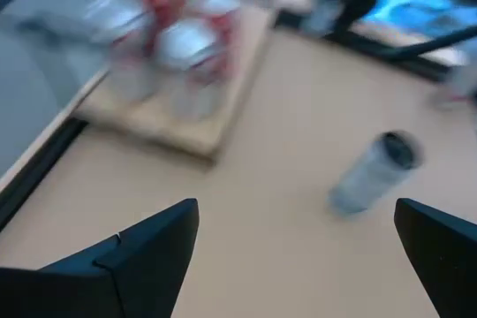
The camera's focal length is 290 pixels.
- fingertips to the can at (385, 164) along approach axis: 20 centimetres
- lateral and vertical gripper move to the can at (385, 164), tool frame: right: 12 centimetres, down: 6 centimetres
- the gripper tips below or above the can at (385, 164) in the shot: below
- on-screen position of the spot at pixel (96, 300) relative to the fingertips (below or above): below
